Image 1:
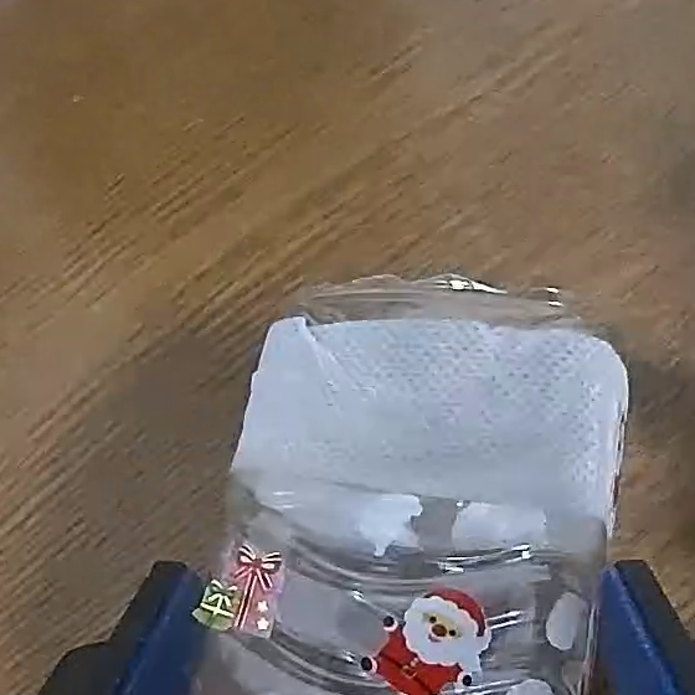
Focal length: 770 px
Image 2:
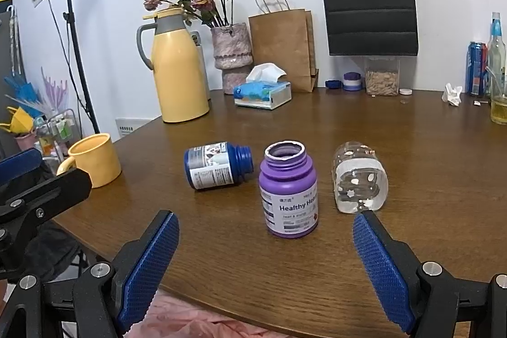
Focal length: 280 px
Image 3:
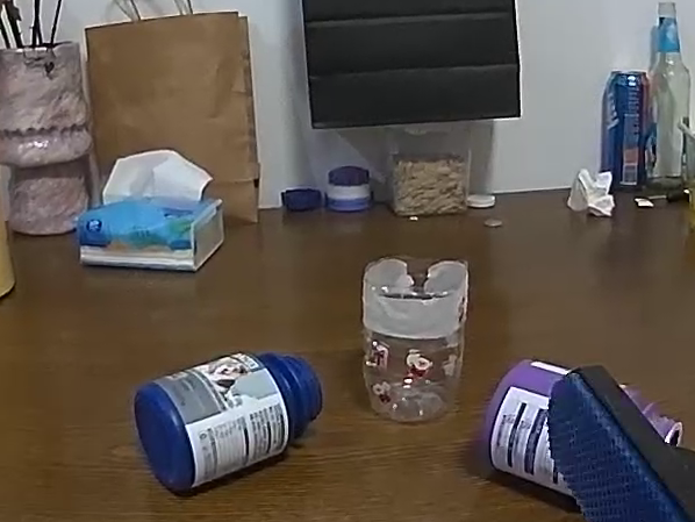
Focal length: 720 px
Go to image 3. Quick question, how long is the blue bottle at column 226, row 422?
Roughly 0.103 m.
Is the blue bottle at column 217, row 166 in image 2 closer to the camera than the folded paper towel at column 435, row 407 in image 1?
No.
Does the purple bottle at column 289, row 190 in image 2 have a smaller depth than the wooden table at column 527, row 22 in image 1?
No.
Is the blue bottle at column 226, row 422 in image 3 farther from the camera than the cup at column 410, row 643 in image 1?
Yes.
